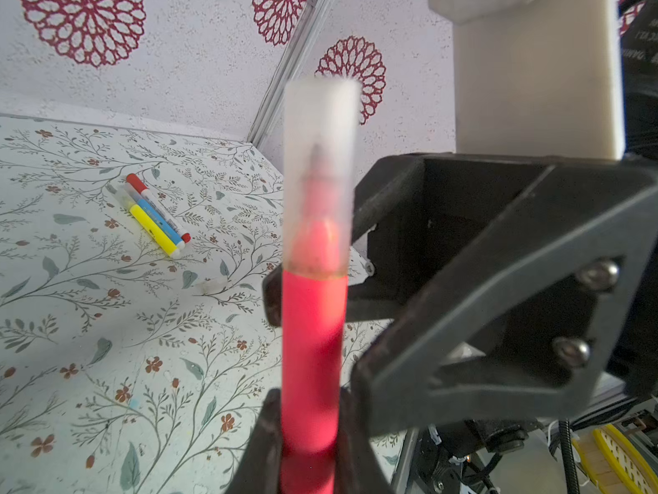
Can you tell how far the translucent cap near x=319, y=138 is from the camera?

53 mm

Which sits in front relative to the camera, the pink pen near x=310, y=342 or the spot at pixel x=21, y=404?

the pink pen near x=310, y=342

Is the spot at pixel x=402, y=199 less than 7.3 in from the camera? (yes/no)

yes

